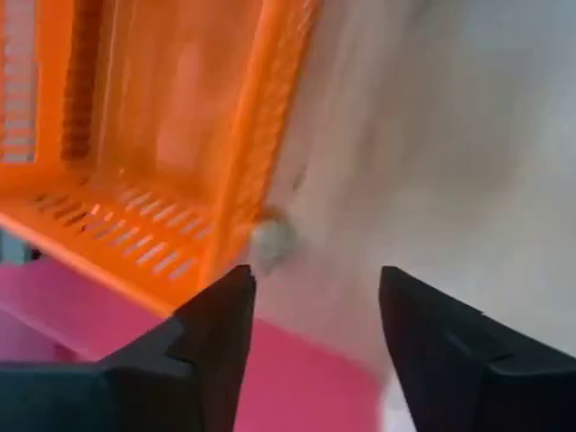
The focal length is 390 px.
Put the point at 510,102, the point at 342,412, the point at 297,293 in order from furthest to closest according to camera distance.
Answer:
the point at 297,293 > the point at 342,412 > the point at 510,102

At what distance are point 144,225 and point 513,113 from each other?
13.3cm

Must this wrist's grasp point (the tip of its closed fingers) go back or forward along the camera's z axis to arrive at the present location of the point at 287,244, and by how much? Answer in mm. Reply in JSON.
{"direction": "forward", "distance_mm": 50}

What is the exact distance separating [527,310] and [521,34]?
0.088 metres

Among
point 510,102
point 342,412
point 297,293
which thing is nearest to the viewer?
point 510,102

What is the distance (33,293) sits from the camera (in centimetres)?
14.4

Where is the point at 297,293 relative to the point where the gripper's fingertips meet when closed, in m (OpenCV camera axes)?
(-0.006, 0.012, 0.054)

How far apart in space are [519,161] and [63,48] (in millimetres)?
171

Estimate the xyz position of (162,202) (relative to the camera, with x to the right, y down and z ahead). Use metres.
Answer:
(-0.054, -0.006, 0.167)

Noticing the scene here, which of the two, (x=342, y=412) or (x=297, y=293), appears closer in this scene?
(x=342, y=412)

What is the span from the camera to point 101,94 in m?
0.170

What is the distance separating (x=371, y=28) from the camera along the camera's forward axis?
0.421 ft

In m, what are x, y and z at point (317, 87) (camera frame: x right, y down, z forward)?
(0.011, -0.046, 0.139)

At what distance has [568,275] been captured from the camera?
0.406 feet

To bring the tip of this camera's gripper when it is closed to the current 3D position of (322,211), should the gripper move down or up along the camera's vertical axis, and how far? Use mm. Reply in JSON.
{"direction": "up", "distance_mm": 22}

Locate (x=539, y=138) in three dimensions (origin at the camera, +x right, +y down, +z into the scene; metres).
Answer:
(0.076, -0.024, 0.118)

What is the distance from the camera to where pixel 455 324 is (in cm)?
7.0

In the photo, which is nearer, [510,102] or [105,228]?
[510,102]

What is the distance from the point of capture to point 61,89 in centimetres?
15.8

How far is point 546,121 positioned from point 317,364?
0.118 m

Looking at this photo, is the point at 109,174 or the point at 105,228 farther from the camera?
the point at 109,174

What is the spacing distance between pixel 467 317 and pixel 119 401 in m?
0.062

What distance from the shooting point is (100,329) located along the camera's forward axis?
135mm

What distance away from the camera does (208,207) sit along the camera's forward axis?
16.4 cm

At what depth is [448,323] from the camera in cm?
7.0

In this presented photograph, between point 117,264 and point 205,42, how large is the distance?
8.9cm

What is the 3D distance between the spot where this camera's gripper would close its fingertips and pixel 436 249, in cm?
5.2
